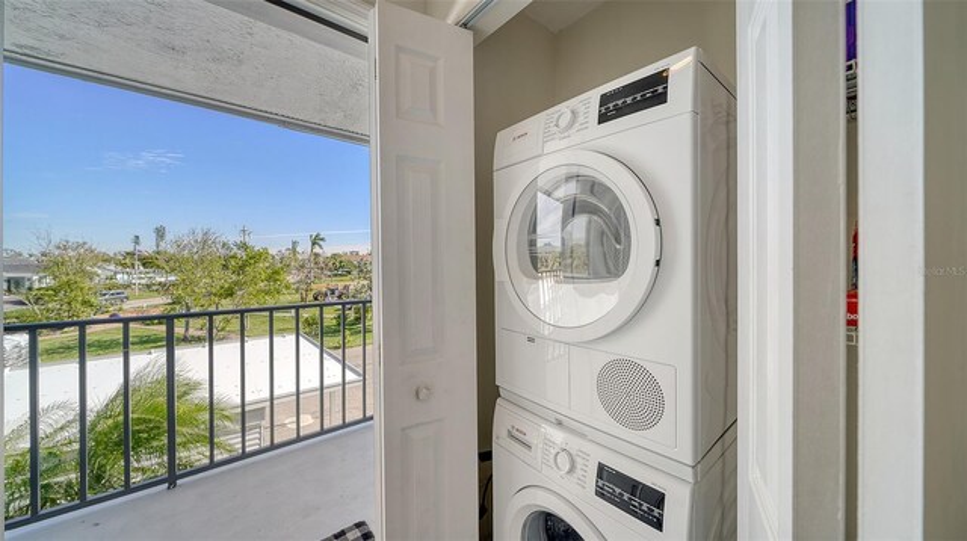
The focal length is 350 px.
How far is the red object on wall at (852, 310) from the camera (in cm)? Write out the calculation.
Endpoints: (852, 289), (852, 327)
Real span ≈ 6.9 cm
Span in the image = 327 − 289 = 38 px
Distance from the camera = focal length × real span ÷ span in the image = 350 × 6.9 ÷ 38 = 63.6 cm
